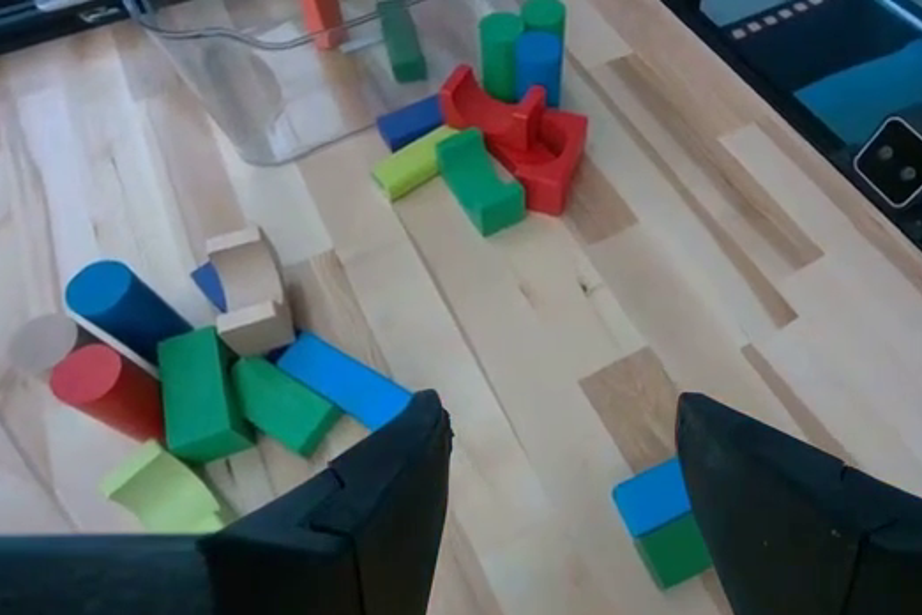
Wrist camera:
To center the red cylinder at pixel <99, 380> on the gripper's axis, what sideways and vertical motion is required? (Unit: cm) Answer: left 19.2, then down 5.3
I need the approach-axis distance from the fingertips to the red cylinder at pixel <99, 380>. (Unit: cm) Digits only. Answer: 12.9
